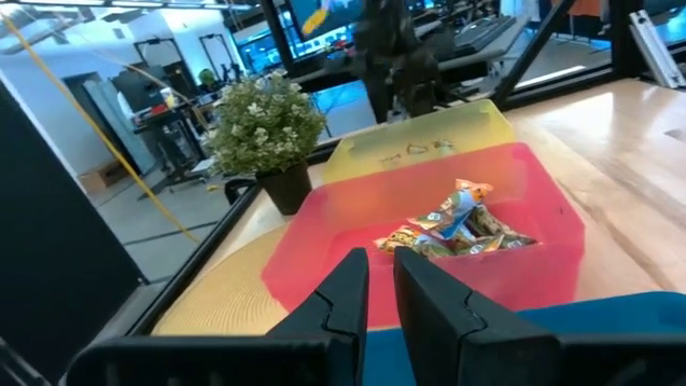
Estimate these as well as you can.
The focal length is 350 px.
[request] Tell me how far into the scene the surface at (256, 302) sits, measured from the camera.
[reply] 40.8 centimeters
[request] Compute the depth of the surface at (246, 118) in camera coordinates.
[reply] 50.2 centimeters
[request] Pick the farther one: the surface at (332, 187) or the surface at (457, 198).
[reply] The surface at (332, 187)
